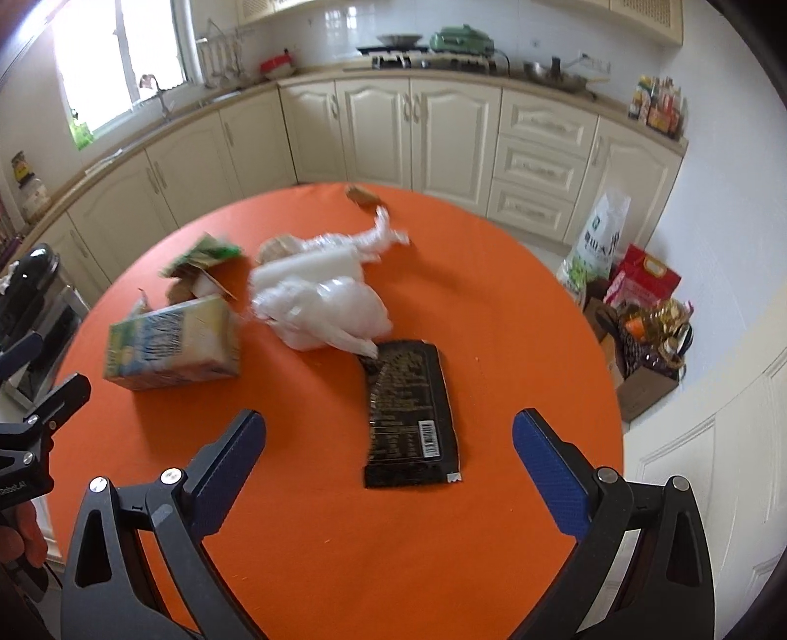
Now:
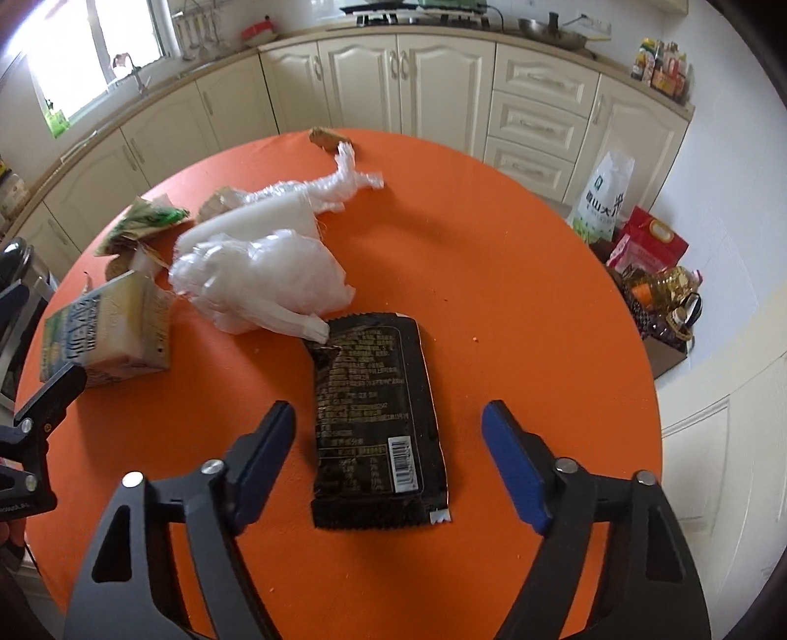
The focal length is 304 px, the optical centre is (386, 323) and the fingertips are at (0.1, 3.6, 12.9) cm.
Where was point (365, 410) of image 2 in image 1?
[403, 403]
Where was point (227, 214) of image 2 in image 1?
[292, 259]
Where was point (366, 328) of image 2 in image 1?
[403, 349]
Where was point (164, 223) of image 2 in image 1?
[223, 257]
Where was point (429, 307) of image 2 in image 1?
[446, 337]
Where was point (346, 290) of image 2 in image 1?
[388, 323]
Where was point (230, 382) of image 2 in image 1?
[296, 386]
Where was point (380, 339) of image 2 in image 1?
[413, 357]
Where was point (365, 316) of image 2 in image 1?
[401, 341]
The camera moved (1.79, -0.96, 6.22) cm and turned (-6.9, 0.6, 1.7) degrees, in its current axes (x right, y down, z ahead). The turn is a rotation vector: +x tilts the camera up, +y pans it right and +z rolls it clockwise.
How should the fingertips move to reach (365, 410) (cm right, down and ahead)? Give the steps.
In image 1: (403, 403)
Lens distortion: small
With the camera's turn undone = (403, 403) rotated by (6.9, -0.6, -1.7) degrees = (401, 364)
Disparity in y = 364 - 410 = -46 px
Pixels from centre = 364 - 323 = 41 px
Depth = (focal length × move down - pixels from centre × move ahead) / disparity = (304 × (-0.96) - 41 × 6.22) / (-46) = (-291.84 - 255.02) / (-46) = -546.86 / (-46) = 11.9 cm
Right of the camera = (x - centre x) × depth / focal length = (365 - 386) × 11.9 / 304 = -0.8 cm
Down from the camera = (y - centre y) × depth / focal length = (410 - 323) × 11.9 / 304 = 3.4 cm
From the fingertips = (right, down, depth) - fingertips = (-0.8, 3.4, 11.9) - (0.1, 3.6, 12.9) = (-0.9, -0.2, -1.0) cm
Between the fingers? yes
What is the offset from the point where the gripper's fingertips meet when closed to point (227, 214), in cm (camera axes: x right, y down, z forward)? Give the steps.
In image 1: (292, 259)
Lens distortion: too large to triangulate
Depth ≈ 15.4 cm
Right of the camera ≈ -9.5 cm
Down from the camera ≈ -6.5 cm
From the fingertips = (right, down, depth) - fingertips = (-9.5, -6.5, 15.4) - (0.1, 3.6, 12.9) = (-9.6, -10.1, 2.5) cm
Between the fingers? no
